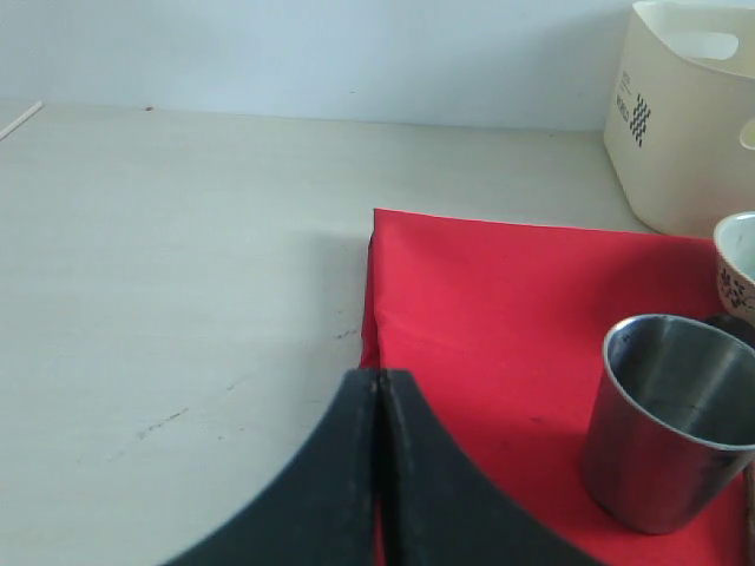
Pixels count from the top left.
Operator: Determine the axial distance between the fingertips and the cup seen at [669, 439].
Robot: 0.091 m.
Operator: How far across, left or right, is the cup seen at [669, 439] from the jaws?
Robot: Right: 0.114 m.
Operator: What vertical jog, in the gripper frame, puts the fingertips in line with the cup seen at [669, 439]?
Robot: Down: 0.077 m.
